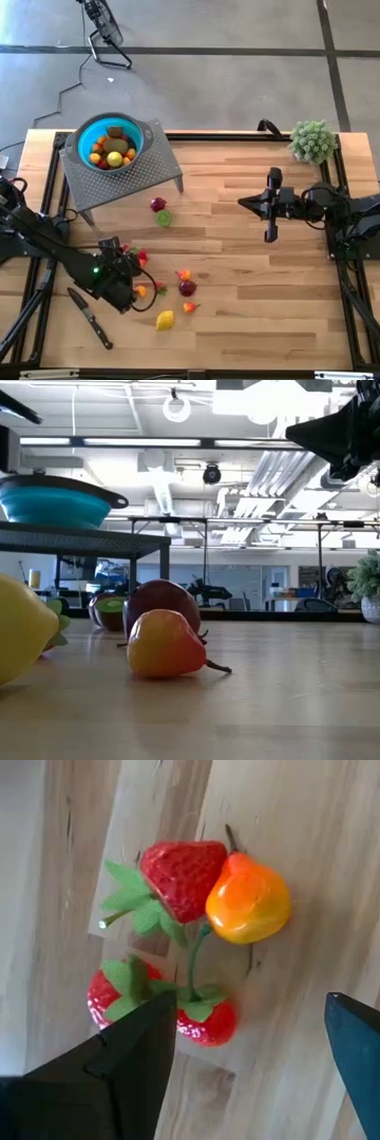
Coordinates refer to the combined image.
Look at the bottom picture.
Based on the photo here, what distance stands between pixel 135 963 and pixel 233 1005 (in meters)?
0.045

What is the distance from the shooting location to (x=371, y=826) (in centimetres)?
12.1

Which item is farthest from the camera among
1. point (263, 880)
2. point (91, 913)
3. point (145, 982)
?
point (91, 913)

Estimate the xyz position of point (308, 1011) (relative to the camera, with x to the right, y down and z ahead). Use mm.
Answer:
(47, 25, 133)

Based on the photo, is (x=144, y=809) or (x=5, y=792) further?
(x=5, y=792)

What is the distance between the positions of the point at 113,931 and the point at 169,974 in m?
0.035

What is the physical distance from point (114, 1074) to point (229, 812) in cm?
11.7

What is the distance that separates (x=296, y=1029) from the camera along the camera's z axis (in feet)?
0.443

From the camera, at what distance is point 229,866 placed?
12.2 cm

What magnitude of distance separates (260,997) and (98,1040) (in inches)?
3.23

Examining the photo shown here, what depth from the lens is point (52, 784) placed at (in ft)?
0.573

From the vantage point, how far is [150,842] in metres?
0.156

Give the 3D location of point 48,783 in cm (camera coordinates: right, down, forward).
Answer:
(-7.0, -8.3, 17.6)

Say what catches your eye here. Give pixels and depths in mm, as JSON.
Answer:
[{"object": "orange fruit", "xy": [247, 905], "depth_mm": 112}]

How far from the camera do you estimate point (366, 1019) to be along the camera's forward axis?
80mm

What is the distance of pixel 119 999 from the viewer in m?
0.133

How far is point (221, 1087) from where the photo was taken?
0.487 feet
